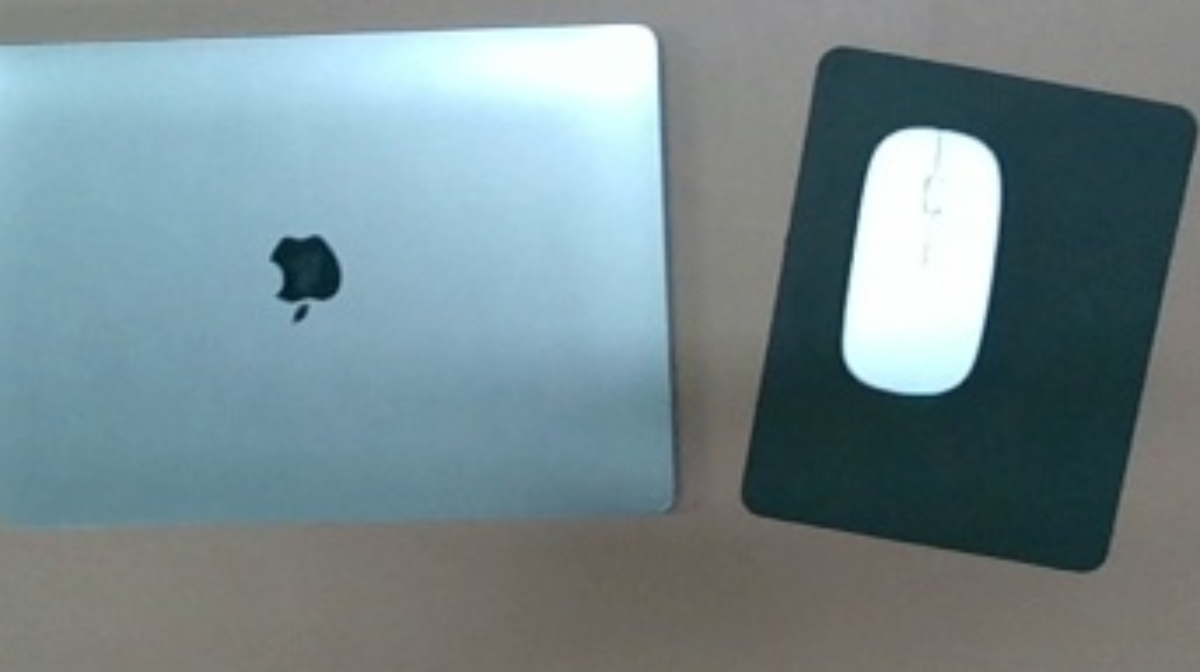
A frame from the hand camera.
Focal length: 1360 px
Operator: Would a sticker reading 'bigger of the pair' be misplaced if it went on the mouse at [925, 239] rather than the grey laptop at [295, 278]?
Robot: Yes
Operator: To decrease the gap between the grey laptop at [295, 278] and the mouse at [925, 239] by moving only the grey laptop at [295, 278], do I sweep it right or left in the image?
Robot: Right
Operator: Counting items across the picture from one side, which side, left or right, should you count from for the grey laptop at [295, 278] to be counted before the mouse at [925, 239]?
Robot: Left
